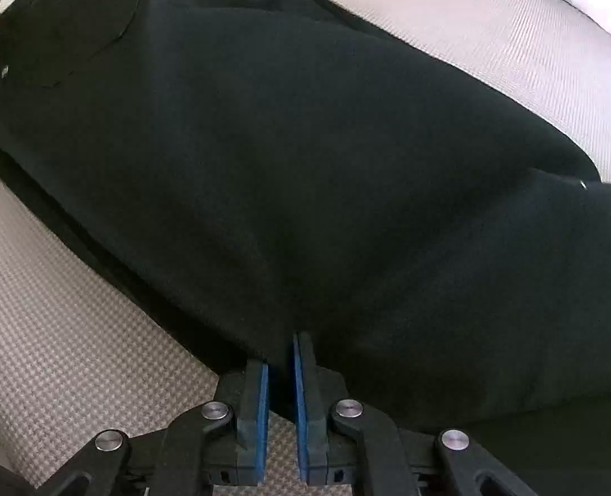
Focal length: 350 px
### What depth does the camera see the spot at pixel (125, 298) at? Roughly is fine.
14 centimeters

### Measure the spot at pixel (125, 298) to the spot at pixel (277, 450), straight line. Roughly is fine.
9 centimeters

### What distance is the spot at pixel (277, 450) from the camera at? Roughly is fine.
11 centimeters

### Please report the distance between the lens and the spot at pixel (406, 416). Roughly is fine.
12 centimeters

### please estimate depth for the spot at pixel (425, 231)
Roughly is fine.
14 centimeters

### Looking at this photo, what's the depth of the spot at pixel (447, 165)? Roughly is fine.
15 centimeters

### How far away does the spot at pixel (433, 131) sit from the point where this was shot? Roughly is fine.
15 centimeters

